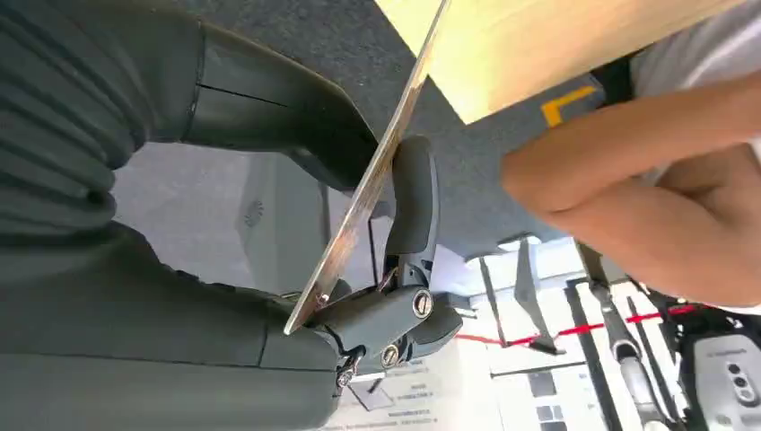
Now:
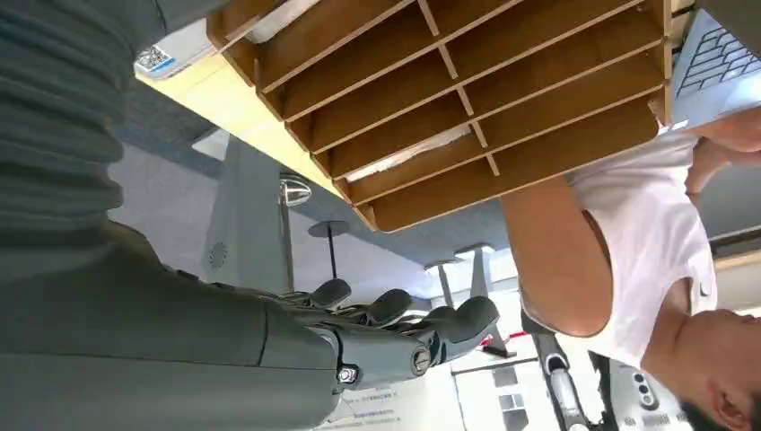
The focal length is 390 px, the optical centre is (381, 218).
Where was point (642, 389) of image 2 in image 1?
[739, 382]
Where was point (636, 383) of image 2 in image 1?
[731, 375]
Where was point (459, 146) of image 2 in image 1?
out of view
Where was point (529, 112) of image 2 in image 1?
out of view
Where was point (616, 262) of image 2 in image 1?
out of view
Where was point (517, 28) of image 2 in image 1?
out of view
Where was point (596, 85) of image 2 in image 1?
out of view
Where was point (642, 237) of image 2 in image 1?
out of view
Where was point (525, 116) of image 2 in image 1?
out of view
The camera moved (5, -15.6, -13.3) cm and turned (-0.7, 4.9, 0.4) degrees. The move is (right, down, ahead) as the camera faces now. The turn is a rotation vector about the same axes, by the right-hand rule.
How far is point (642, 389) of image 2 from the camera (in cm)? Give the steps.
Match in image 1: (739, 382)
Lens distortion: small
Corrected for the turn = (739, 382) rotated by (0.7, -4.9, -0.4) degrees = (681, 363)
Parallax in x = 681 − 642 = 39 px
Pixels from centre = 681 − 381 = 300 px
Depth = (focal length × move right − pixels from centre × move ahead) / parallax = (390 × 5 − 300 × (-13.3)) / 39 = (1950 − (-3990)) / 39 = 5940 / 39 = 152.3 cm
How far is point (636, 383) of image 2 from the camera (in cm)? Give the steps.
Match in image 1: (731, 375)
Lens distortion: small
Corrected for the turn = (731, 375) rotated by (0.7, -4.9, -0.4) degrees = (675, 357)
Parallax in x = 675 − 636 = 39 px
Pixels from centre = 675 − 381 = 294 px
Depth = (focal length × move right − pixels from centre × move ahead) / parallax = (390 × 5 − 294 × (-13.3)) / 39 = (1950 − (-3910.2)) / 39 = 5860.2 / 39 = 150.3 cm
